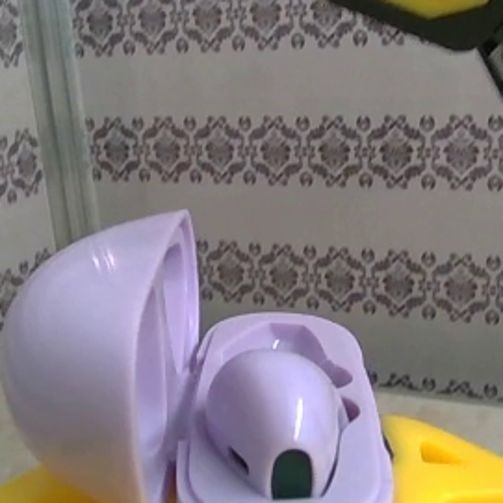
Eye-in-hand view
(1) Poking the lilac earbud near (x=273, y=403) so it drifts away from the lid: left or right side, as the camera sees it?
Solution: left
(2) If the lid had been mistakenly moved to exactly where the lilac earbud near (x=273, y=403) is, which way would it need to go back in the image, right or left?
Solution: left
